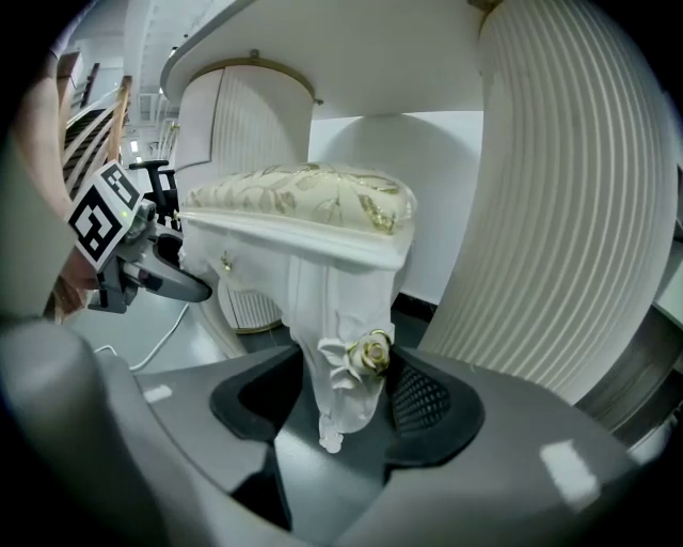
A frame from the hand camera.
What is the direct line distance between pixel column 310, row 150 and pixel column 353, row 134 in centimetres?
22.4 centimetres
I want to know how far pixel column 228, row 162 is from pixel column 387, row 127. Use centimetres.
52.1 centimetres
How far does pixel column 202, row 300 sit from pixel column 209, row 158 in centimetres?
28.6 centimetres
How much farther into the scene does pixel column 353, row 134 lie than pixel column 202, row 300 in centimetres?
35.2 centimetres
Given pixel column 209, row 158 and pixel column 425, row 212, return the one closer to the camera.
Pixel column 209, row 158
pixel column 310, row 150 further from lens than pixel column 228, row 162
(yes/no)
Yes
the depth at pixel column 387, row 127 in centimetres?
44.9 centimetres
